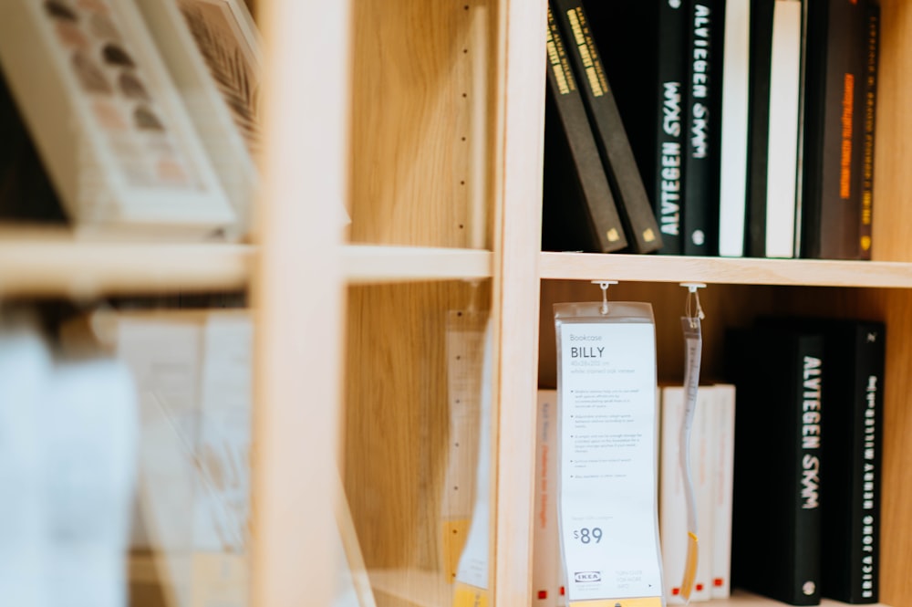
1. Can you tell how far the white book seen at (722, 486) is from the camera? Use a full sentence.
The white book seen at (722, 486) lies at roughly 1166 millimeters from the camera.
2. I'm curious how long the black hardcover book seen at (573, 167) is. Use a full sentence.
The object referred to as the black hardcover book seen at (573, 167) is roughly 196 millimeters long.
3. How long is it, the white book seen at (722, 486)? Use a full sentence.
The span of the white book seen at (722, 486) along its longest direction is 196 millimeters.
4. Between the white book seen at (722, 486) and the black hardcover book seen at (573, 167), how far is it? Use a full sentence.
The direct distance between the black hardcover book seen at (573, 167) and the white book seen at (722, 486) works out to 344 millimeters.
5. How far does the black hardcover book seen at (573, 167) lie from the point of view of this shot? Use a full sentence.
The black hardcover book seen at (573, 167) appears at a camera distance of 1026 millimeters.
